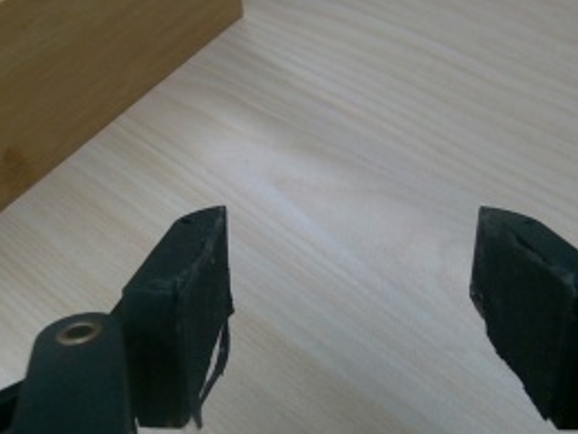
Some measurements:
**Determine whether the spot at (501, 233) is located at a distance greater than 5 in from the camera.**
no

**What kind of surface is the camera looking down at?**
It is looking at a pale surface with a wood-grain pattern.

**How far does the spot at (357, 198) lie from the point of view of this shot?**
~8.1 in

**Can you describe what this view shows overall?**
Two dark gripper jaws reach in from the lower left and right over a light, wood-grained surface. Part of a brown wooden-looking object sits in the upper left corner, and there is nothing between the jaws.

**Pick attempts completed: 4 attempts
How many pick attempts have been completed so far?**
4 attempts

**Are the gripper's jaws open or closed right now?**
The jaws are open, with a wide gap between them.

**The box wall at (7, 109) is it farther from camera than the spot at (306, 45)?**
no

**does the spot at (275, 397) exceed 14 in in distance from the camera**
no

